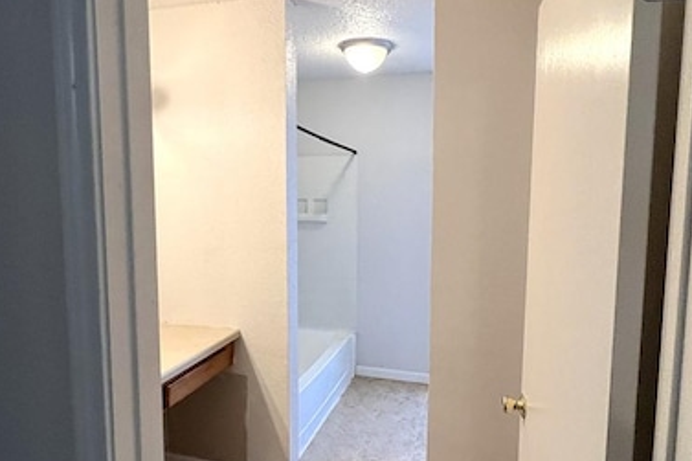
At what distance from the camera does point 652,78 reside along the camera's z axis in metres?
0.59

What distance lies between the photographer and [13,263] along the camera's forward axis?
0.71 metres

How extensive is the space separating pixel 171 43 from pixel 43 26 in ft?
5.77

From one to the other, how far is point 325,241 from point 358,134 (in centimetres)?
92

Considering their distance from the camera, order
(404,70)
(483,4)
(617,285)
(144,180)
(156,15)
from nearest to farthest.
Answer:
(617,285)
(144,180)
(483,4)
(156,15)
(404,70)

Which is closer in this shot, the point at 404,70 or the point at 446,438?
the point at 446,438

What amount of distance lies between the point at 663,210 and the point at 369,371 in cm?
342

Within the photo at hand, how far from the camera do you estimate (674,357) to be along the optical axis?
530mm

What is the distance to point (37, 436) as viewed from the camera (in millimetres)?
729

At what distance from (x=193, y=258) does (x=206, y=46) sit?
1.02m

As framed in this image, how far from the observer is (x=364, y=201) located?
12.6ft

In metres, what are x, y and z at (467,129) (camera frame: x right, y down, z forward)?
(0.49, -0.41, 1.92)

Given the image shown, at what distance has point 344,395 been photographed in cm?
345

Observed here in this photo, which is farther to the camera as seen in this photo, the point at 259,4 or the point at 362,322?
the point at 362,322

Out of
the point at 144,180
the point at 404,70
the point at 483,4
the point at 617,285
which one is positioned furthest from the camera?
the point at 404,70

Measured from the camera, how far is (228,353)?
7.43 feet

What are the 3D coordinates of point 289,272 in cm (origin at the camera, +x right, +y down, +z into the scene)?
(-27, 20, 222)

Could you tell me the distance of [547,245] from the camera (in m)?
1.07

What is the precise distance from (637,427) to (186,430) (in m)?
2.29

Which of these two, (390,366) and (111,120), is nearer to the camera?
(111,120)

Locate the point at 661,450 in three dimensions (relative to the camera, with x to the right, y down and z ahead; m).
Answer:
(0.38, 0.26, 0.55)

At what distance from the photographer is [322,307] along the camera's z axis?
156 inches

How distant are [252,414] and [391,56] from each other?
2.34m
